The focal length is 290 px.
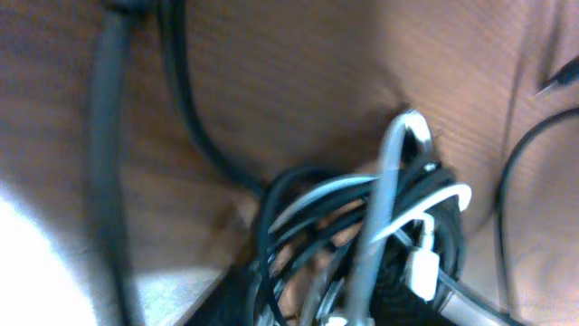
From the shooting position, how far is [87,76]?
6.9cm

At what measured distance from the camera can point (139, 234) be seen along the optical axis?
0.090 m

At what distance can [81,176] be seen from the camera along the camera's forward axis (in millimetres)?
77

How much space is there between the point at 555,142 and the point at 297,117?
21.1 cm

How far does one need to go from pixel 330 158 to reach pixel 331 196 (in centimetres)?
1.9

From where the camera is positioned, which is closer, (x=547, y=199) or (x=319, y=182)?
(x=319, y=182)

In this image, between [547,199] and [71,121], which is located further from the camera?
[547,199]

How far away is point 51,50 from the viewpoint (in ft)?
0.212

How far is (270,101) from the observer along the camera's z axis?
94 mm

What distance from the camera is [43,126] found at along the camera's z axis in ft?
0.227

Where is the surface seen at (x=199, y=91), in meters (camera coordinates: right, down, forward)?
(-0.026, -0.021, 0.082)

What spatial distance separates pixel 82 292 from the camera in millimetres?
88

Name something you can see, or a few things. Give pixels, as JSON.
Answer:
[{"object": "cables", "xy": [380, 226]}]

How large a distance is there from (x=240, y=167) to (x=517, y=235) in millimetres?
249

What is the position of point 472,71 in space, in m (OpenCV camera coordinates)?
(0.083, -0.043, 0.134)

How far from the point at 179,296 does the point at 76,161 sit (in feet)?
0.194

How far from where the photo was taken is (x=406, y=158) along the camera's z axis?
11.6cm

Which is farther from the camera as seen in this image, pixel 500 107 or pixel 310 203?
pixel 500 107
